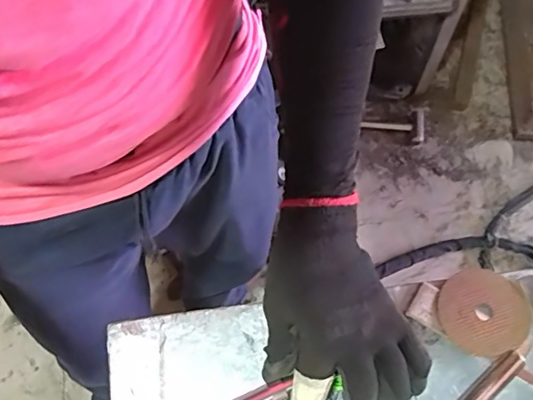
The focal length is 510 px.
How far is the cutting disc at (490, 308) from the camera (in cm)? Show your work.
Opposite edges: (435, 314), (532, 314)
Actual size ≈ 8.9 cm
Size in pixels = 532 - 435 = 97 px
Depth = focal length × actual size / size in pixels = 510 × 8.9 / 97 = 46.8 cm
